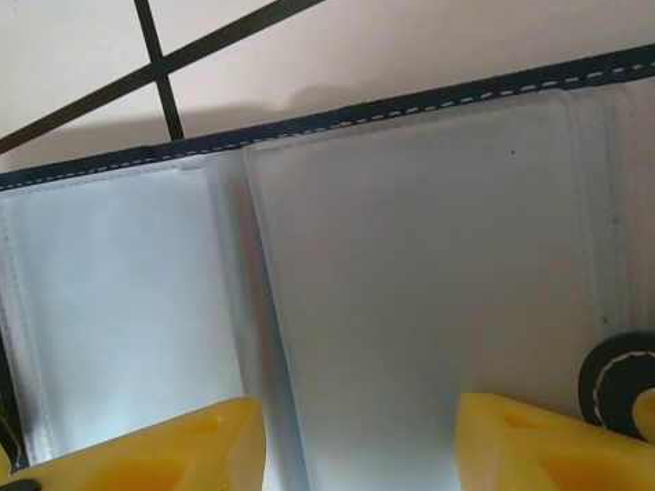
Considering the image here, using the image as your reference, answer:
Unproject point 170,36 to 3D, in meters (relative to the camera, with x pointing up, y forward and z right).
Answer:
(0.044, 0.114, -0.033)

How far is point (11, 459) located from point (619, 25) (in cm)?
14.8

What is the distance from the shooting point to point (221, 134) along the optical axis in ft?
0.36

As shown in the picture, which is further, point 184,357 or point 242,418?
point 184,357

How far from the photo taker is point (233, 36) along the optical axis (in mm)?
106

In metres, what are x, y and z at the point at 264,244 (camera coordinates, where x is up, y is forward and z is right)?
(0.000, 0.100, -0.011)

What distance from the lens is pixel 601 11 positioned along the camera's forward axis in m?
0.07

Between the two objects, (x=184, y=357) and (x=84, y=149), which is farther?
(x=84, y=149)

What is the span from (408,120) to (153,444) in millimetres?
60

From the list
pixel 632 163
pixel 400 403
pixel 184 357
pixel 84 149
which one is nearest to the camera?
pixel 632 163

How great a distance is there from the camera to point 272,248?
0.325 feet

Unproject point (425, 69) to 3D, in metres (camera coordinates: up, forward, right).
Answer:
(0.029, 0.089, 0.016)

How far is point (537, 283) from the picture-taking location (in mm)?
79

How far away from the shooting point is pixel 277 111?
0.10 meters

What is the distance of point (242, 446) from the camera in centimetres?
8.0

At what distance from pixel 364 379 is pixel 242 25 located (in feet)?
0.23

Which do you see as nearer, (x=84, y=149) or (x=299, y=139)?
(x=299, y=139)

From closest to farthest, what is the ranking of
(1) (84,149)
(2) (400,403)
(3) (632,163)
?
(3) (632,163) → (2) (400,403) → (1) (84,149)

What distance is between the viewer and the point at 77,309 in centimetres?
12.7

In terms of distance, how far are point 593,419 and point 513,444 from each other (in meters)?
0.01

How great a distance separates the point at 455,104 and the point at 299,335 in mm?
49

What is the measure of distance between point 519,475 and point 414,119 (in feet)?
0.17

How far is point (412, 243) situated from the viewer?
0.09m
